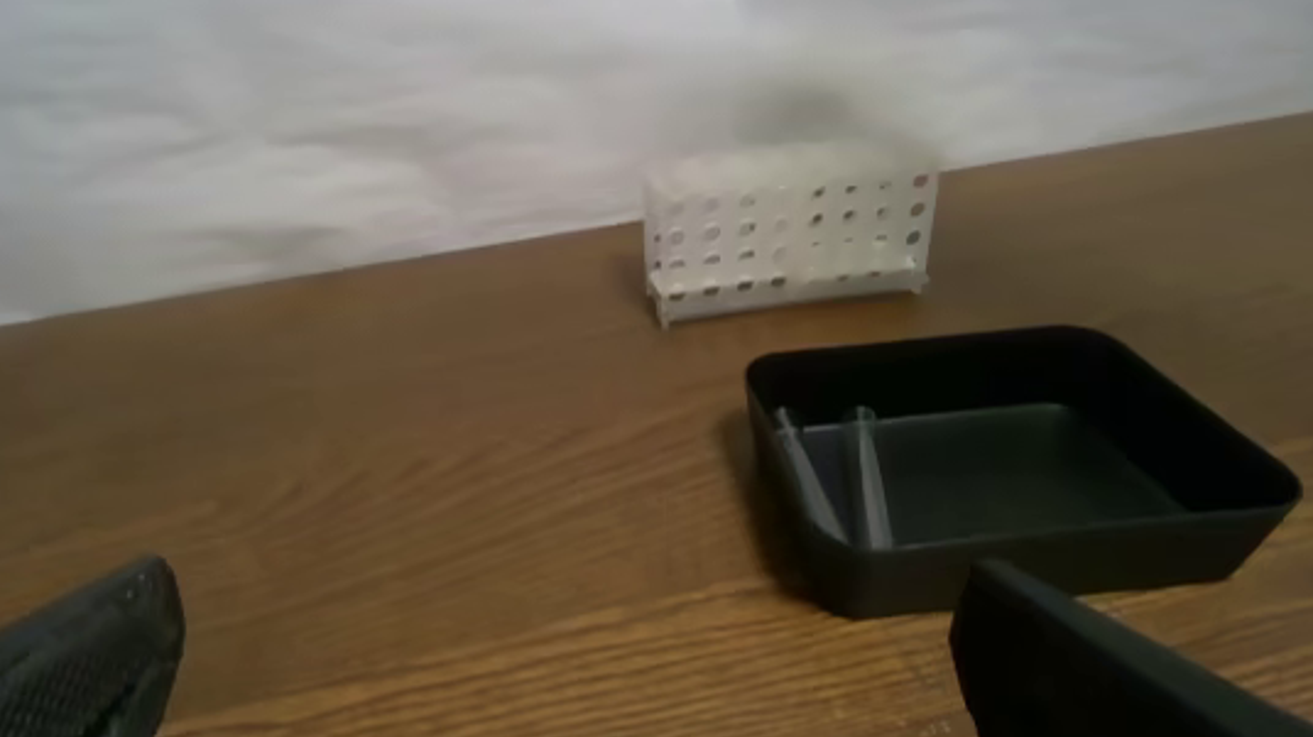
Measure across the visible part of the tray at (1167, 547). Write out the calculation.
Actual size ≈ 19.1 cm
Opposite edges: (775, 489), (1253, 443)
Size in the image = √((1253 − 775)² + (489 − 443)²) = 480 px
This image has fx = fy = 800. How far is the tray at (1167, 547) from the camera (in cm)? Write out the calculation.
Depth = focal length × actual size / size in the image = 800 × 19.1 / 480 = 31.8 cm
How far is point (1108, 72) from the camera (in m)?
0.703
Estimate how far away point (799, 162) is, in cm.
49.6
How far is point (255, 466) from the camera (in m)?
0.416
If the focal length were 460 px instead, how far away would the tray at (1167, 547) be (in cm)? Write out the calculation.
Depth = focal length × actual size / size in the image = 460 × 19.1 / 480 = 18.3 cm
